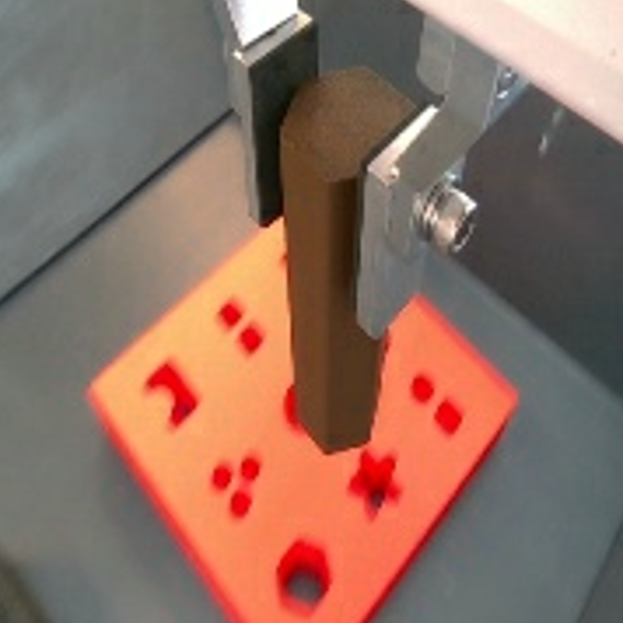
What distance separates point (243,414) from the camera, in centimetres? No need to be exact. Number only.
40
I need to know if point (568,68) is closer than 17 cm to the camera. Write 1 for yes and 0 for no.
1
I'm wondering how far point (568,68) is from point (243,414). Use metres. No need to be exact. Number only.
0.35
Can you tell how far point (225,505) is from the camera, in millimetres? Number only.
366
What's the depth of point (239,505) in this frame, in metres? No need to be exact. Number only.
0.38
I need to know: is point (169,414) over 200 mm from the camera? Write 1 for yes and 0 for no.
1
